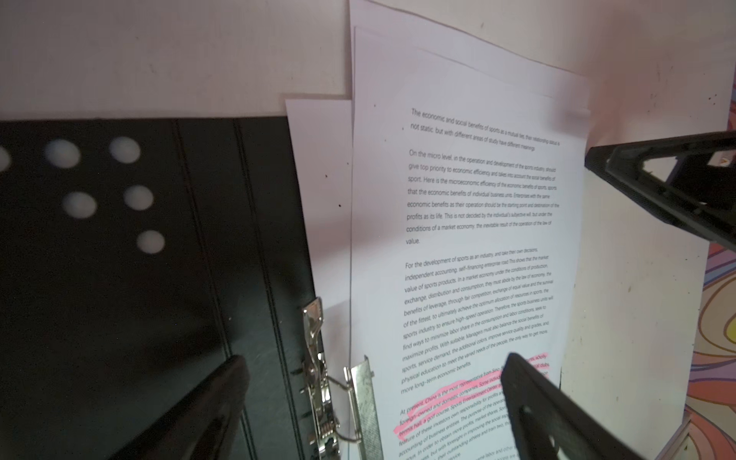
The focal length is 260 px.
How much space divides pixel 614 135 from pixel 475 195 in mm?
195

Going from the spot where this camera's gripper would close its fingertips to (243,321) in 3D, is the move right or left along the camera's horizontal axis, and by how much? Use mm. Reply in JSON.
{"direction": "left", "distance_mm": 54}

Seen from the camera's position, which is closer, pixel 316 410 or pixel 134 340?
pixel 134 340

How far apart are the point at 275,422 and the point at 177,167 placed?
0.372ft

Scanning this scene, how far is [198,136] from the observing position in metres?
0.10

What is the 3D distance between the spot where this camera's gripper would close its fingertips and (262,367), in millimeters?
53

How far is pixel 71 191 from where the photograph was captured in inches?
3.24

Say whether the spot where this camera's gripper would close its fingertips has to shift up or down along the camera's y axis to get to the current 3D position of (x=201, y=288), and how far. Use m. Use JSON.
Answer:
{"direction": "up", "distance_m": 0.028}

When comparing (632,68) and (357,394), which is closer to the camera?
(357,394)

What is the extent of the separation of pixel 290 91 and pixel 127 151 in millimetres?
62

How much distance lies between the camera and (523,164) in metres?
0.18

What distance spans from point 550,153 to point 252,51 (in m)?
0.21

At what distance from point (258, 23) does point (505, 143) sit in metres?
0.15

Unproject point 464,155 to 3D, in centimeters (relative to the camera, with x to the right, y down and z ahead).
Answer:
(5.7, -4.1, 15.7)

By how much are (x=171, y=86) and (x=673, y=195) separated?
0.26m

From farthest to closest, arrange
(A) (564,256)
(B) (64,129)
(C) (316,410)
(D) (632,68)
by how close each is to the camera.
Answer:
(D) (632,68), (A) (564,256), (C) (316,410), (B) (64,129)

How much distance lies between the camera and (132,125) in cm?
8.7

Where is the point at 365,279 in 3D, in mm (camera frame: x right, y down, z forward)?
(-3, 26, 135)

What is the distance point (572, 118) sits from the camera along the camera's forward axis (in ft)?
0.68

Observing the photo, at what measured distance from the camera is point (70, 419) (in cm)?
8.8

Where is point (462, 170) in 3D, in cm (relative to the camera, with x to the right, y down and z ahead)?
(5.7, -3.2, 15.8)

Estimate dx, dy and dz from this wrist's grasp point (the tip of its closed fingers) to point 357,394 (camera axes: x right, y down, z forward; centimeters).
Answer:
(-0.6, 2.8, 3.6)

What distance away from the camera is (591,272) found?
0.26 meters

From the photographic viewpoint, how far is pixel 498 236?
0.18 metres

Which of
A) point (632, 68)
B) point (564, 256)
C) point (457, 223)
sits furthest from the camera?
point (632, 68)

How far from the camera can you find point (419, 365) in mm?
158

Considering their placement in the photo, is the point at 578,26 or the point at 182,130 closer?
the point at 182,130
